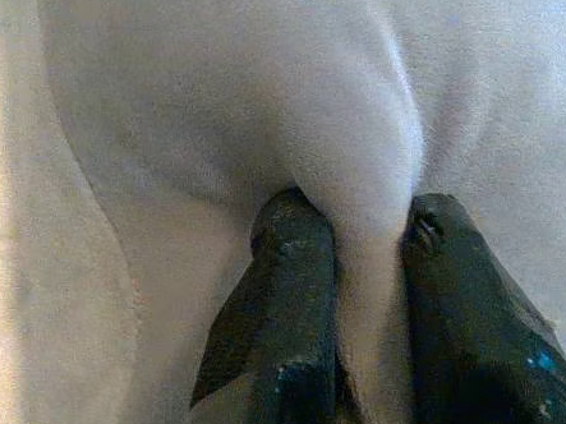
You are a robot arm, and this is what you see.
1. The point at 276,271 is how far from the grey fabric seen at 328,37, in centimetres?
4.1 centimetres.
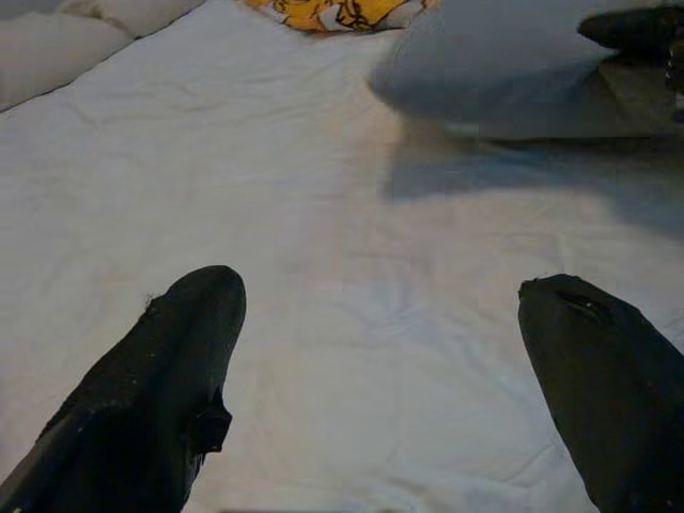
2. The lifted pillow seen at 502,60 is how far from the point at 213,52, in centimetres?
62.2 centimetres.
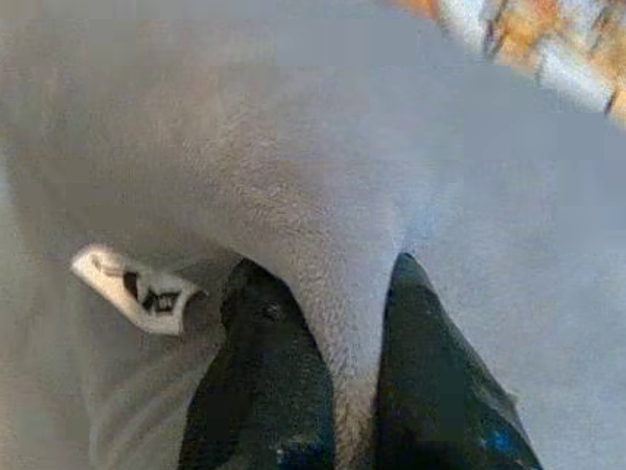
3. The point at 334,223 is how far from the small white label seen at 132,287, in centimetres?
5.5 centimetres.
